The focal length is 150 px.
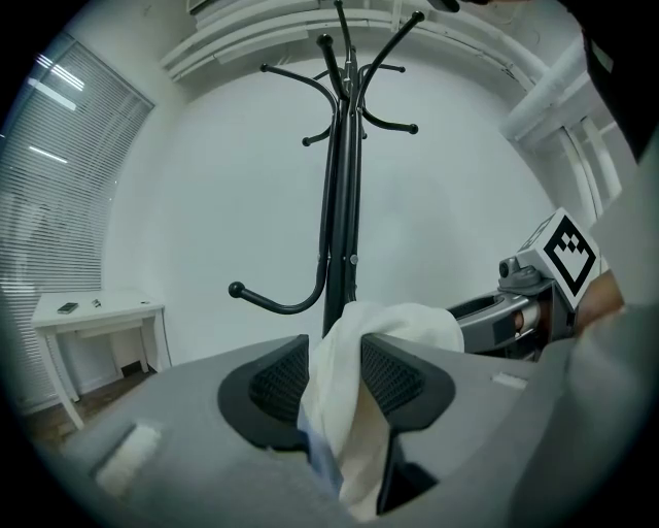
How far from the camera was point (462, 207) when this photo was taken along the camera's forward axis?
0.53m

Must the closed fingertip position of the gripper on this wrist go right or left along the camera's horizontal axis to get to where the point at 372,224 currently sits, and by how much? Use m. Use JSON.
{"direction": "right", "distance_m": 0.150}

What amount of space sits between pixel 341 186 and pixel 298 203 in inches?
18.17

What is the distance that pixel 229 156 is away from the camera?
0.67m

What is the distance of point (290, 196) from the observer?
0.62 metres

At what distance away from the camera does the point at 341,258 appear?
0.637ft

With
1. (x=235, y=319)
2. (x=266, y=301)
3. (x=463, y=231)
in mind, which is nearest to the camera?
(x=266, y=301)

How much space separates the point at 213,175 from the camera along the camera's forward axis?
0.68 m

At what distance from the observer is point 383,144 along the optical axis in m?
0.58

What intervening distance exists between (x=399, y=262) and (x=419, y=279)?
10.7cm

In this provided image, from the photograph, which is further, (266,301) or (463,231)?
(463,231)

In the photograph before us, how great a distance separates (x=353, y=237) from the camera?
196 millimetres

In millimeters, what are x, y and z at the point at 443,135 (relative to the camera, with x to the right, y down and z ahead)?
(562, -625, 549)

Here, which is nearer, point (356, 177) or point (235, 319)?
point (356, 177)

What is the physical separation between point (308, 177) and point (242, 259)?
17.86 inches

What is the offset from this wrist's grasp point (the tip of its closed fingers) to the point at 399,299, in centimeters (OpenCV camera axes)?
(25.0, 9.5, 44.2)

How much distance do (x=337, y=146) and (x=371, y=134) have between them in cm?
58.8

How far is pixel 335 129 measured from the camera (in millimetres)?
207

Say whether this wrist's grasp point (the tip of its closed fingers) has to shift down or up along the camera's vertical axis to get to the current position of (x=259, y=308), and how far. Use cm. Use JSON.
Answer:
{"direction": "down", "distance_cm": 15.3}

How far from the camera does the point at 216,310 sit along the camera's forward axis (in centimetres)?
63.9

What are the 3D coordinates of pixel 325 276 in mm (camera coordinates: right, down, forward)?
(-6, 22, 203)

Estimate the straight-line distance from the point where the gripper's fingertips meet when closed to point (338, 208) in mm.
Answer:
148

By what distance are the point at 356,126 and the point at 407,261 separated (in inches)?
19.07

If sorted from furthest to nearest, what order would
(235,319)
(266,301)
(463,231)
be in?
1. (235,319)
2. (463,231)
3. (266,301)

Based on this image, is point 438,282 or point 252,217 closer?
point 438,282

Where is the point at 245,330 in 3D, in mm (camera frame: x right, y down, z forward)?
(-385, 317, 618)

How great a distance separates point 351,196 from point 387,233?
16.42 inches
